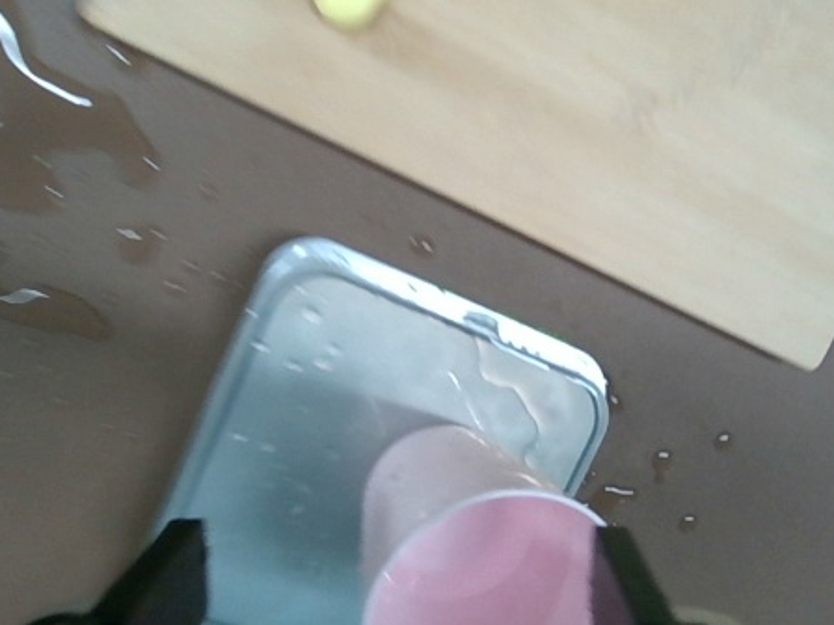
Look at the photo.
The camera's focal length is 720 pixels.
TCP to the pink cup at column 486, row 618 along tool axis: 70 mm
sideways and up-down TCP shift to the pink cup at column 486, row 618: right: 24 mm; down: 50 mm
